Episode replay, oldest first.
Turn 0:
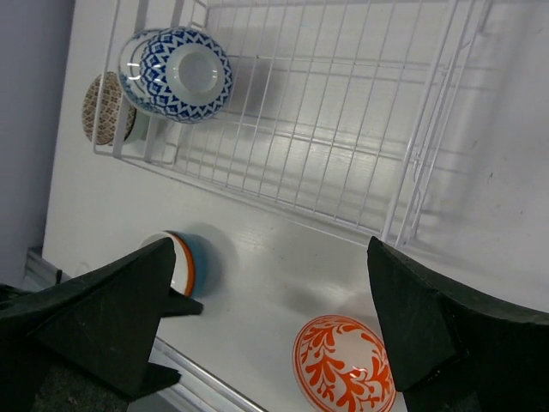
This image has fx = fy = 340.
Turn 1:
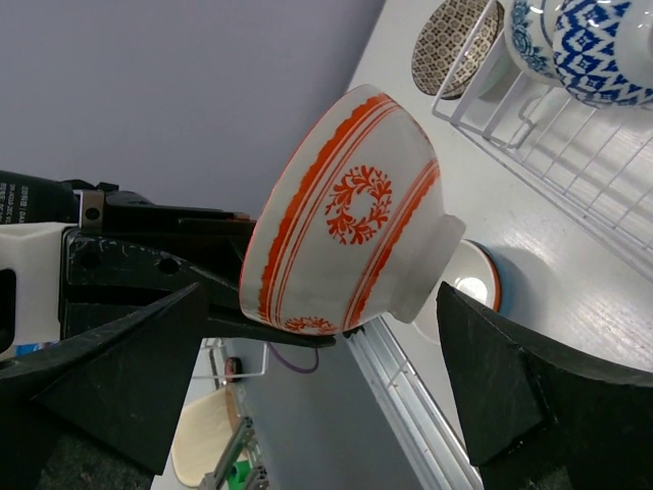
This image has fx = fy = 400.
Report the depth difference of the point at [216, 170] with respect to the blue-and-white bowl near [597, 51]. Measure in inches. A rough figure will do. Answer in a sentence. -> The point at [216, 170] sits 22 inches further back.
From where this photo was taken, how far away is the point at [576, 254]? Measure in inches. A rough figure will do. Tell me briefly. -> 15 inches or so.
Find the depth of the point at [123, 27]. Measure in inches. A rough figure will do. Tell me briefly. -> Somewhere near 24 inches.
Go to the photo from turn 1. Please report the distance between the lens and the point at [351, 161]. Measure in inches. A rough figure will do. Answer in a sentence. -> I'd say 5 inches.
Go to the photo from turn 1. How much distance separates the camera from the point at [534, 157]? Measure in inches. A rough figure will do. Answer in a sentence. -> I'd say 17 inches.
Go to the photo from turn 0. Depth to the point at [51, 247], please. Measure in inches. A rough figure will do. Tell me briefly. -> 30 inches.
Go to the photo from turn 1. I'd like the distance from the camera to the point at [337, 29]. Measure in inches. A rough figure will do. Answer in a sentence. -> It's about 29 inches away.
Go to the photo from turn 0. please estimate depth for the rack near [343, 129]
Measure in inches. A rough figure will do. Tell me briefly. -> Looks like 16 inches.
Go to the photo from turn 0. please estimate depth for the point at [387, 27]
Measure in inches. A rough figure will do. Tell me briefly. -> 15 inches from the camera.
